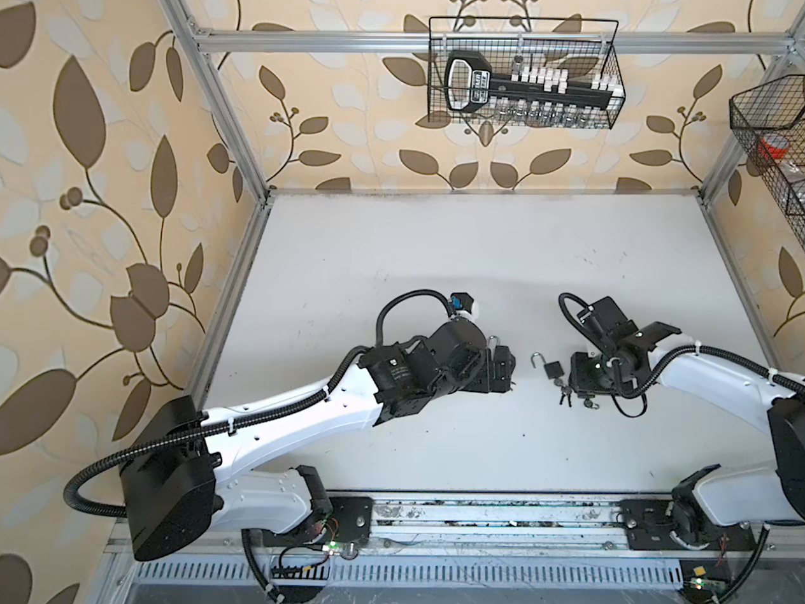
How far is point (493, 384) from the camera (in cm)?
70.1
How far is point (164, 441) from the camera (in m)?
0.408
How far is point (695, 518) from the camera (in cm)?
65.2
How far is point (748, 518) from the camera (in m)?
0.574
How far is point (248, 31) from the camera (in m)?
0.937
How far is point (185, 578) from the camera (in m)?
0.711
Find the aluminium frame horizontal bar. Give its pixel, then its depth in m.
(207, 42), 0.929 m
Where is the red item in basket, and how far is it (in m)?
(771, 144), 0.888 m
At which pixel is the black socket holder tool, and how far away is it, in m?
(548, 95), 0.836 m
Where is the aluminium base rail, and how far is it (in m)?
(415, 542), 0.739 m
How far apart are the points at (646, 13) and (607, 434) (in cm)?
79.8
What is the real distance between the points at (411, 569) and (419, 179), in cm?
84.6
